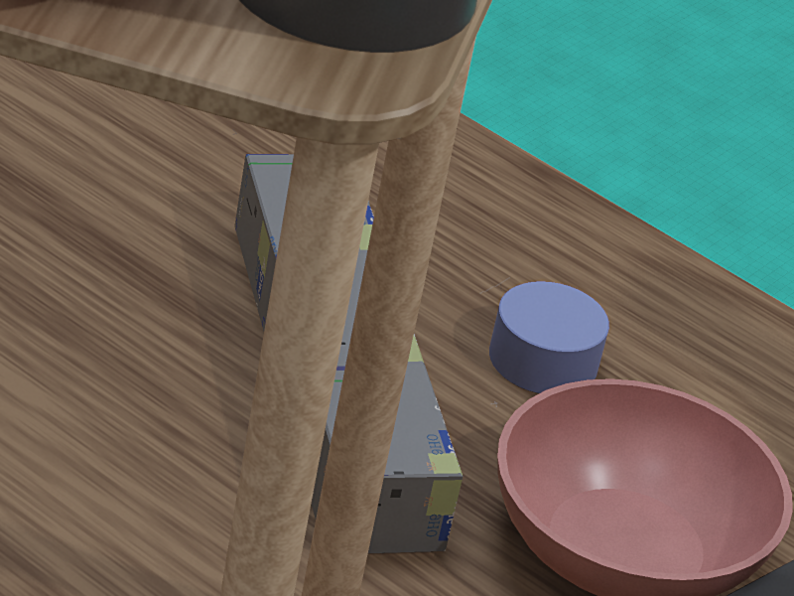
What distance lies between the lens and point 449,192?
113.5 centimetres

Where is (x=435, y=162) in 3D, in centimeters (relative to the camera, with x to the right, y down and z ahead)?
(1.1, -3.9, 77.5)

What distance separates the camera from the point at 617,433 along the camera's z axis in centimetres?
99.6

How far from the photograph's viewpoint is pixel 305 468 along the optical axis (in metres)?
0.661

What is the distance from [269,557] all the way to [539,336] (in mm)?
365

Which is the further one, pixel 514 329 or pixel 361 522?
pixel 514 329

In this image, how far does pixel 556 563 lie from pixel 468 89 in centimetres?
181.1

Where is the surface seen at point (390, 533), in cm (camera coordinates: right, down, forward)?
(-0.2, 8.3, 94.4)

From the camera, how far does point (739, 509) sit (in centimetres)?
97.6

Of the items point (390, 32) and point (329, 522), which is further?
point (329, 522)

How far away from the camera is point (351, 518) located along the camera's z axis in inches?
33.72

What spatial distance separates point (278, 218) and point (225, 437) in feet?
0.320

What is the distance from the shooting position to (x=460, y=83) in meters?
0.761

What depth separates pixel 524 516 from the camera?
92.5 centimetres

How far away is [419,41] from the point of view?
0.614 meters

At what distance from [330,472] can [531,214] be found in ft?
1.003

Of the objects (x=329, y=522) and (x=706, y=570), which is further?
(x=706, y=570)

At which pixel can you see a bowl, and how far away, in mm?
(641,489), 993 mm
